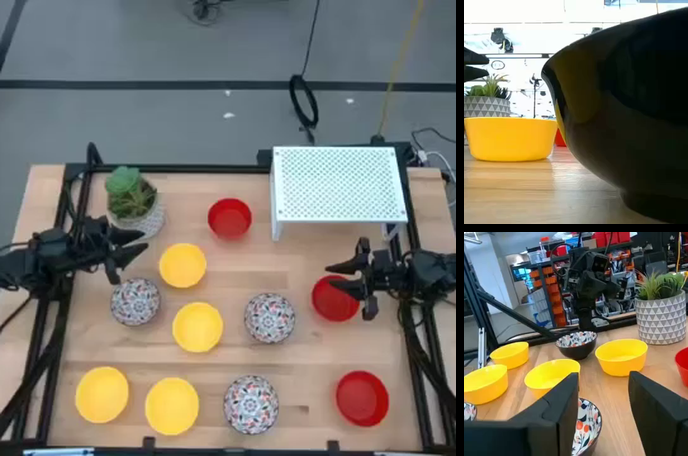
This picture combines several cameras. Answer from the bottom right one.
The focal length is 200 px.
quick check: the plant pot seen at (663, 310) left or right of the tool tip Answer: right
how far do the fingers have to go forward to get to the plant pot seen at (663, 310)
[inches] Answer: 15.9
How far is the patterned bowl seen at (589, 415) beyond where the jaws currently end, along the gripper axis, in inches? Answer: 5.6
